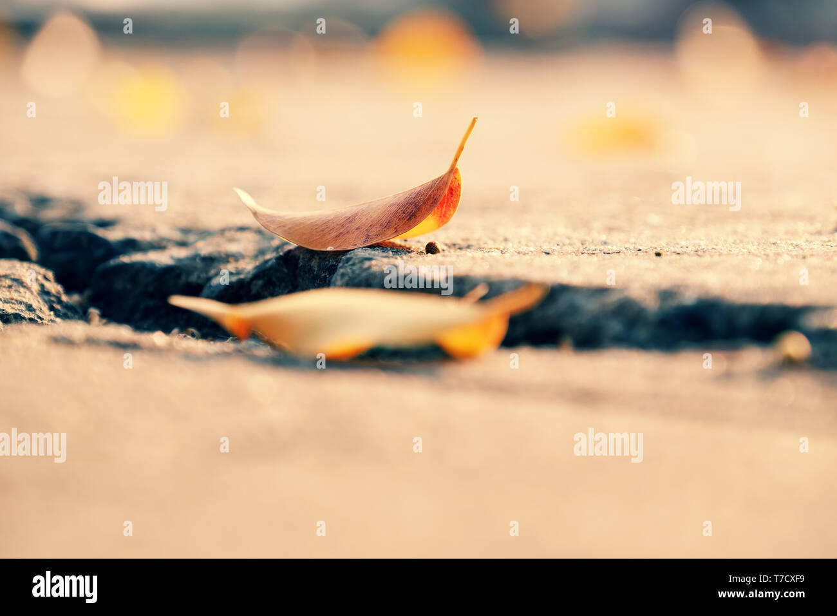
Which is the far one, the curled leaf at (x=369, y=321) or point (x=697, y=497)? Answer in a sentence. -> Seen from the camera, of the curled leaf at (x=369, y=321) and point (x=697, y=497) the further one is the curled leaf at (x=369, y=321).
Let me know the depth of the leaf stem at (x=462, y=145). A rough figure will do. Answer in a sentence. -> Measured from the camera, the leaf stem at (x=462, y=145) is 0.17 m away.
Tell me how much more distant point (x=686, y=328) is than point (x=306, y=464). A rough figure will do. Answer in a sentence. -> The offset in depth of point (x=686, y=328) relative to point (x=306, y=464) is 0.02 m.
What's the camera's distance to point (x=310, y=404)? A rough figure will do. Answer in a sentence. -> In camera coordinates, point (x=310, y=404) has a depth of 0.14 m.
